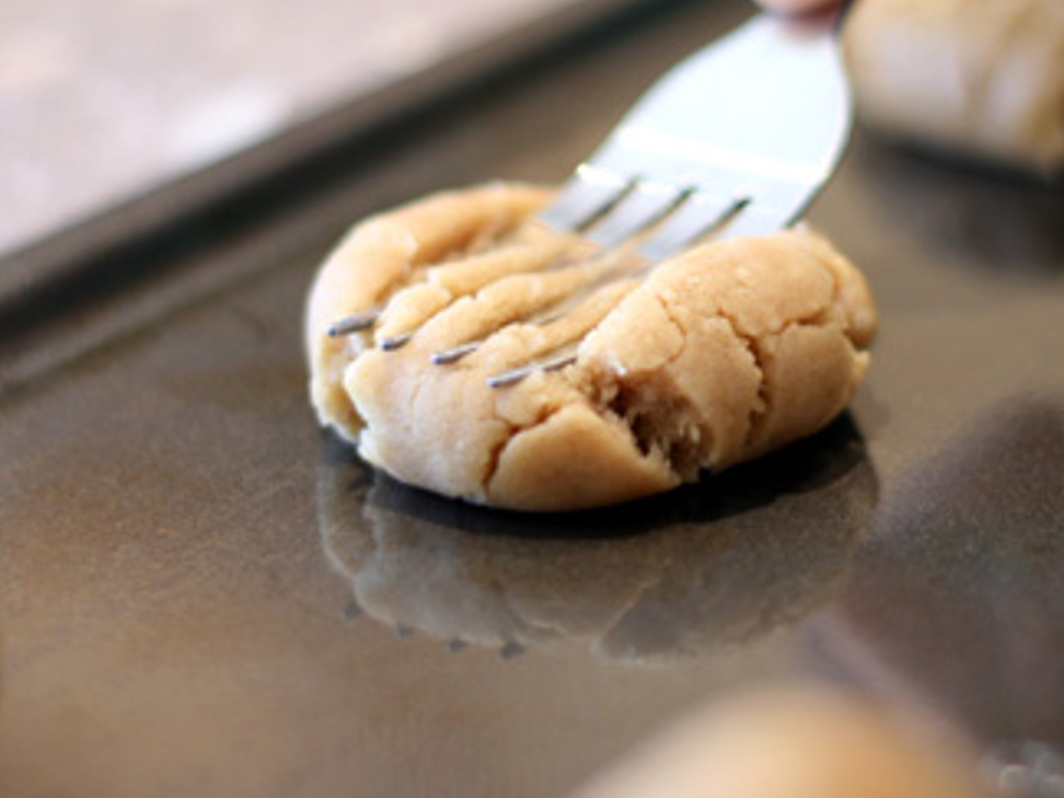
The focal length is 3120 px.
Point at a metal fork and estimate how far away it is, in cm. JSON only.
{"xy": [691, 165], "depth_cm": 31.2}
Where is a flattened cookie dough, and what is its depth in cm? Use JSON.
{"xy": [628, 362], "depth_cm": 28.1}
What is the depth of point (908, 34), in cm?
35.6
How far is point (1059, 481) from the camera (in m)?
0.288
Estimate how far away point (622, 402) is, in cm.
28.4
